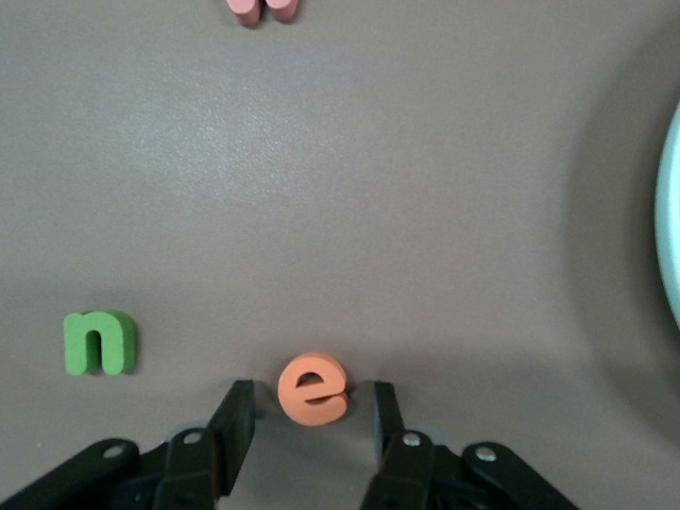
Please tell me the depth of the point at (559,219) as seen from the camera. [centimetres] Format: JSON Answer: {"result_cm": 15.2}
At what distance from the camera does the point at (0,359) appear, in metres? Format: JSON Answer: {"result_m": 0.163}
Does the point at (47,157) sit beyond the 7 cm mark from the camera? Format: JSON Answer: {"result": true}
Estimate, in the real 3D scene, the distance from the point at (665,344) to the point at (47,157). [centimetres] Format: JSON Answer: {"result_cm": 24.8}
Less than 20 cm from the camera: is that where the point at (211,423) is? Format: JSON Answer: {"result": true}
